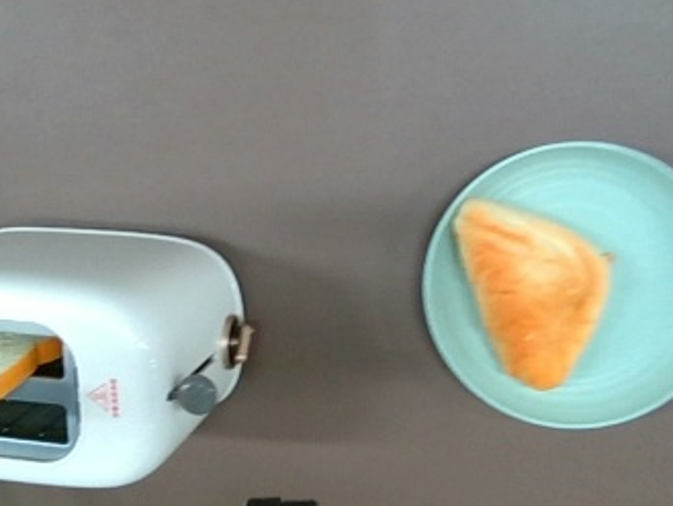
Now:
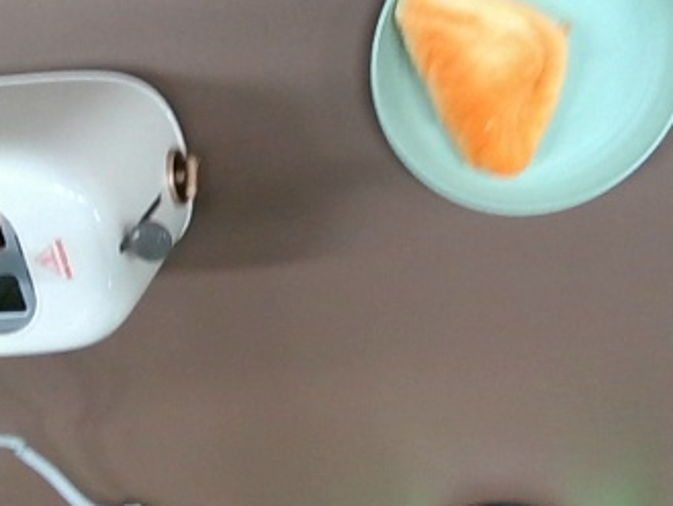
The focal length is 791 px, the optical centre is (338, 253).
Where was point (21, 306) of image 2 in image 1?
[63, 438]
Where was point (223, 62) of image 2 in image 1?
[291, 244]
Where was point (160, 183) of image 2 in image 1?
[215, 344]
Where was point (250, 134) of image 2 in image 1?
[304, 312]
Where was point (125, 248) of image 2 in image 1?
[172, 398]
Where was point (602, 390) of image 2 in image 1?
out of view
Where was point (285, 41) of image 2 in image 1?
[350, 234]
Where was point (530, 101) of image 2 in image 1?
[571, 320]
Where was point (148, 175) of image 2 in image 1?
[205, 334]
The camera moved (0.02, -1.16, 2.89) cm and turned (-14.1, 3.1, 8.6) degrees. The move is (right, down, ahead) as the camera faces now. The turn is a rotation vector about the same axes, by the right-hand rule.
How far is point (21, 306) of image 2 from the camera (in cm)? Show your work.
Same point in image 1: (63, 438)
Lens distortion: small
Corrected for the turn = (63, 438) rotated by (14.1, -3.1, -8.6) degrees = (40, 284)
Shift in y = 284 - 306 = -22 px
Pixels from centre = 284 - 253 = 31 px
Depth = (focal length * move down - pixels from centre * move ahead) / shift = (791 * (-1.16) - 31 * 2.89) / (-22) = (-917.56 - 89.59) / (-22) = -1007.15 / (-22) = 45.8 cm
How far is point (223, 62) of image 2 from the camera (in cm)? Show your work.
Same point in image 1: (291, 244)
Lens distortion: small
Corrected for the turn = (291, 244) rotated by (14.1, -3.1, -8.6) degrees = (230, 56)
Shift in x = 230 - 223 = 7 px, too small to triangulate
Depth ~ 53.4 cm
